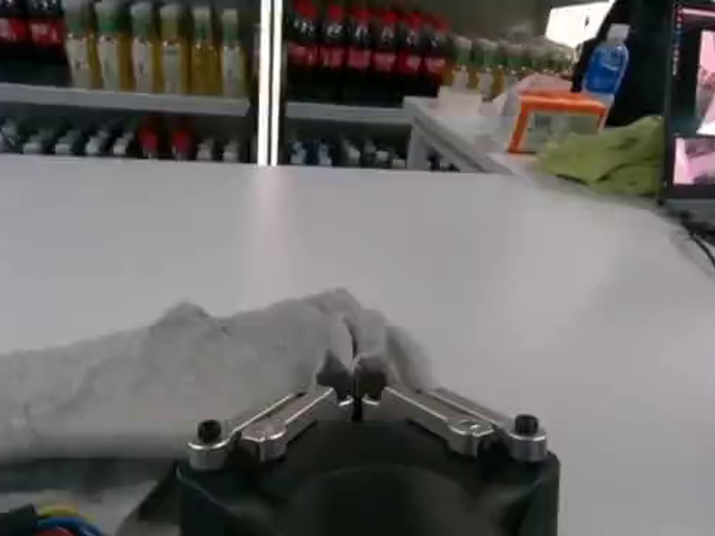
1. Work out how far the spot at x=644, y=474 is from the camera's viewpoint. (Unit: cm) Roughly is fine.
24 centimetres
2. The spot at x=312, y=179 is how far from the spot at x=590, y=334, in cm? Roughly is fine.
35 centimetres
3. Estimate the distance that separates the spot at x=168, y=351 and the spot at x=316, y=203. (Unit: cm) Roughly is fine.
29 centimetres
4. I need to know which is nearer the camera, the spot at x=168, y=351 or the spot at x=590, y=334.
The spot at x=168, y=351
